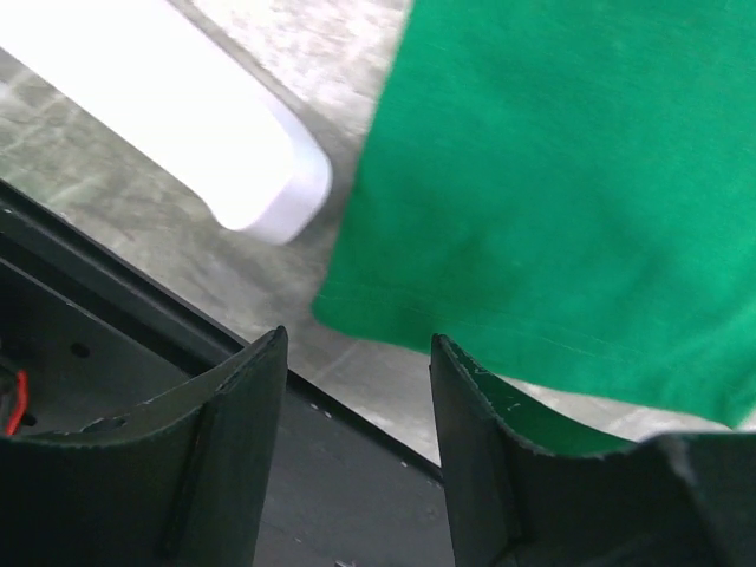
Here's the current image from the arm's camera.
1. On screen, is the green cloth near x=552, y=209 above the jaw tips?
yep
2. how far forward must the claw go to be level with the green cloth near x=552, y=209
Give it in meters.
0.028 m
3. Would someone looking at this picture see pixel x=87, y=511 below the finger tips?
yep
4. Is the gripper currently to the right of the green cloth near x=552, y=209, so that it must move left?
nope
